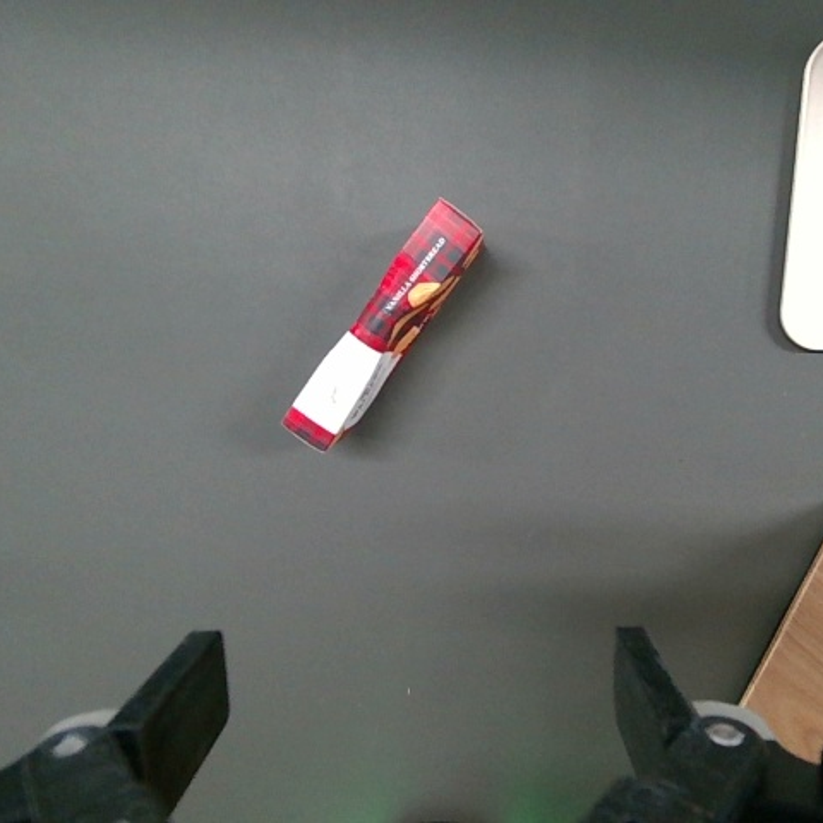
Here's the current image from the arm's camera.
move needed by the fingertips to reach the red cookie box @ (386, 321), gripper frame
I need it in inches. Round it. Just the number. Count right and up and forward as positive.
-2, +3, +13
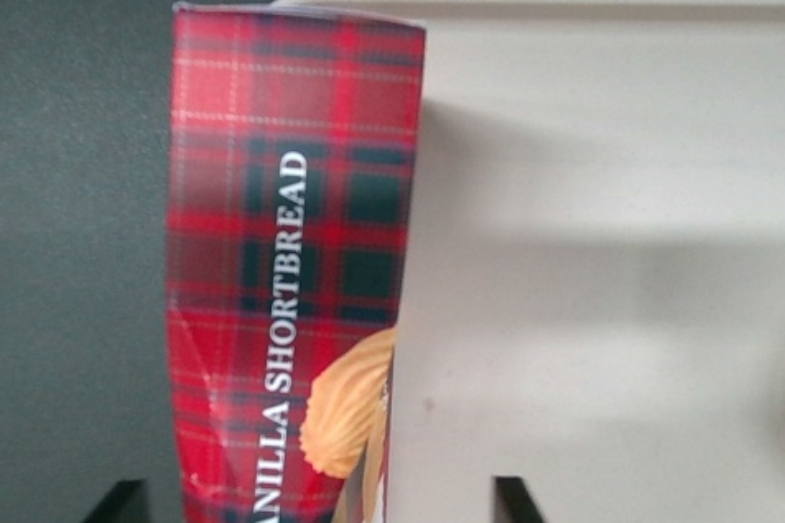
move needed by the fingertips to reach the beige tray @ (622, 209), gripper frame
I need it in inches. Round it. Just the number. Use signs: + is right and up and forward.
+4, +3, +2
